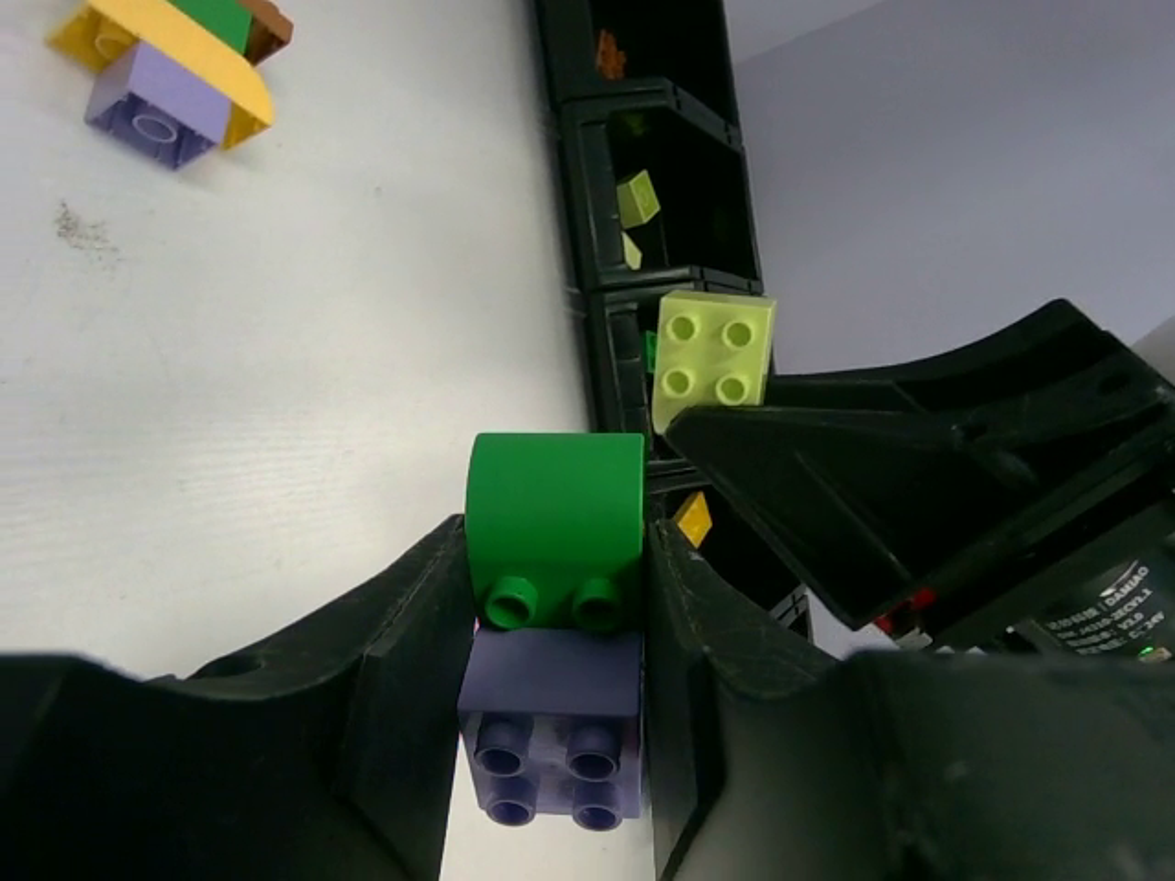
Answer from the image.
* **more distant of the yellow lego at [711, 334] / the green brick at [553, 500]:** the yellow lego
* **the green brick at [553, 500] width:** 30 millimetres
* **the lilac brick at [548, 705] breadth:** 30 millimetres
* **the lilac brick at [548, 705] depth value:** 117 millimetres
